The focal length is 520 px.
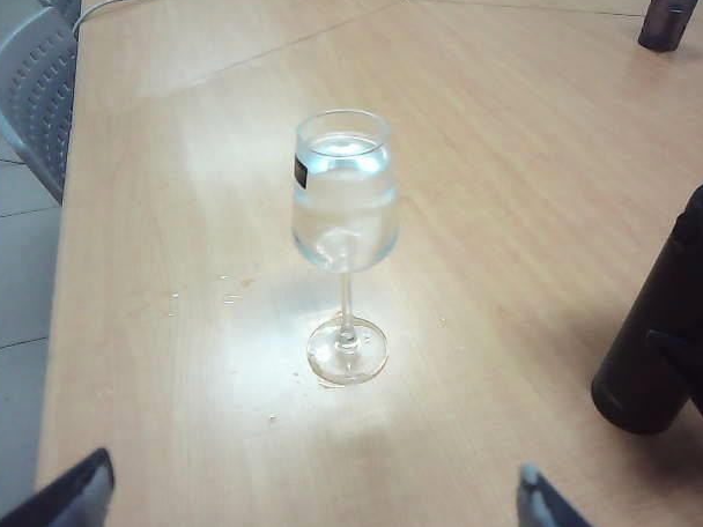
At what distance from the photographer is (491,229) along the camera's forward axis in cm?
59.7

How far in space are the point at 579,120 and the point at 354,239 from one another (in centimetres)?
58.7

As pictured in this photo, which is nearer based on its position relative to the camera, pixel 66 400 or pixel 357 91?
pixel 66 400

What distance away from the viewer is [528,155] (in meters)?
0.708

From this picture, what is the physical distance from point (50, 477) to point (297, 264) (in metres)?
0.281

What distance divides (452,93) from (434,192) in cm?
27.9

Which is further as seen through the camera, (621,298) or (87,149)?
(87,149)

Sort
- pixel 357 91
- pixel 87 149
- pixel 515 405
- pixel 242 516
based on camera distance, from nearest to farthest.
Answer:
pixel 242 516 → pixel 515 405 → pixel 87 149 → pixel 357 91

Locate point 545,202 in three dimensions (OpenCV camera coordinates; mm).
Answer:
(234, -73, 631)

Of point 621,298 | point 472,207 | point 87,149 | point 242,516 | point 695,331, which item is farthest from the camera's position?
point 87,149

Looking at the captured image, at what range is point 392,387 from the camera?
445mm

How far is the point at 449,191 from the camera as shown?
0.650 meters

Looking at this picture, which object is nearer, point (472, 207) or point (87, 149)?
point (472, 207)

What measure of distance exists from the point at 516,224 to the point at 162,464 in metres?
0.435

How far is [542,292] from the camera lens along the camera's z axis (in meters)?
0.524

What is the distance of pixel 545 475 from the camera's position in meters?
0.389

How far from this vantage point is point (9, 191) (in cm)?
191.7

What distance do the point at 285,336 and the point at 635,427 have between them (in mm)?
300

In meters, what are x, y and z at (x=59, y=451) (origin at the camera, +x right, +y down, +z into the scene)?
(-0.223, 0.144, 0.408)

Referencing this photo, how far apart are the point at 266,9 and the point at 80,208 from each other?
0.694 metres

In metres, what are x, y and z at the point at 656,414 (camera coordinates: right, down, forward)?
(0.231, 0.114, 0.394)

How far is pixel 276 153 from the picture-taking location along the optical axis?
716 mm

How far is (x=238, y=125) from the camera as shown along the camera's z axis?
0.772m
